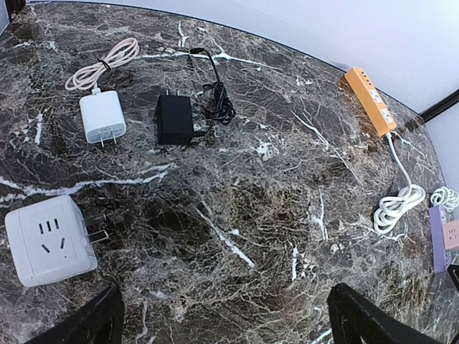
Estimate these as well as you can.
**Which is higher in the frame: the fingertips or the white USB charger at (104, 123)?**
In the frame, the white USB charger at (104, 123) appears higher than the fingertips.

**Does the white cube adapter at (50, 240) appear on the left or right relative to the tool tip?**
Left, I think.

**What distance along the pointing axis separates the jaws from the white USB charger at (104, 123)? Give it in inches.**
About 5.9 in.

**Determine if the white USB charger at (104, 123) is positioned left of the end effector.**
Yes.

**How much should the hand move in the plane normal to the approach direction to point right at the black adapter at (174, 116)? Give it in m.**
Aligning the claw with the black adapter at (174, 116) in the gripper frame takes 0.053 m to the left and 0.041 m up.

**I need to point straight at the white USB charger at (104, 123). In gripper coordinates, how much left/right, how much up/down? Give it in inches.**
Shift 4.6 in to the left and 1.7 in up.

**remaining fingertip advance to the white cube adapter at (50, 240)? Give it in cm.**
Looks like 4.1 cm.

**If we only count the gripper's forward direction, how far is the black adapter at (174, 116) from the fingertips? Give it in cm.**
Still 18.4 cm.

